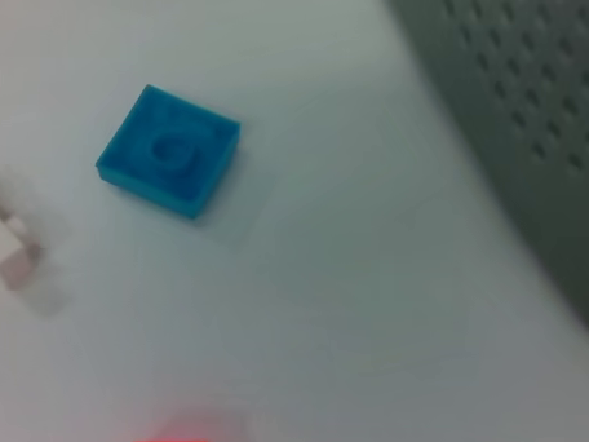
What depth does the camera see the blue block at (169,154) at (mm)? A rough figure will do. Number only.
Answer:
227
How wide does the blue block at (169,154) measure (mm)? A rough figure will do. Number only.
Answer:
33
